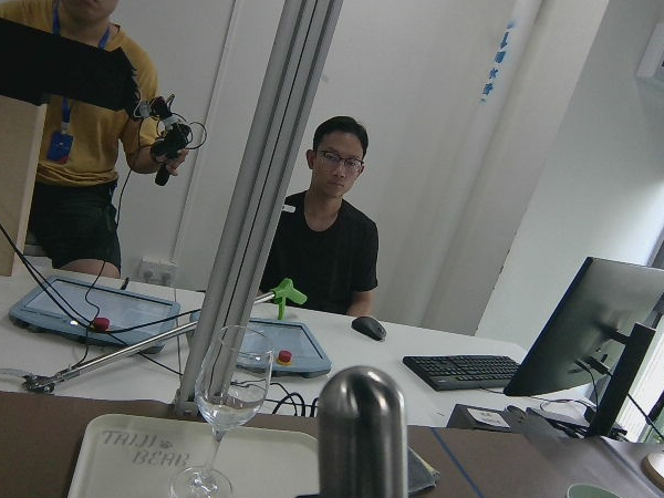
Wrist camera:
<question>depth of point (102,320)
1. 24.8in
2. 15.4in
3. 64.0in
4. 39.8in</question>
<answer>4</answer>
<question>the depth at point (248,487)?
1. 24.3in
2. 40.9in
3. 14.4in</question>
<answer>1</answer>
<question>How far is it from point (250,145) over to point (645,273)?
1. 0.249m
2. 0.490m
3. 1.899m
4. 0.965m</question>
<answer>4</answer>
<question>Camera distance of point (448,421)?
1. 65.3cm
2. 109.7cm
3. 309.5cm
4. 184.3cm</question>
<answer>2</answer>
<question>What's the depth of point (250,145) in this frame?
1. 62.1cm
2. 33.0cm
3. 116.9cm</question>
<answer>1</answer>
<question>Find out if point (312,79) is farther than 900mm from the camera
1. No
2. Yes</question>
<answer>1</answer>
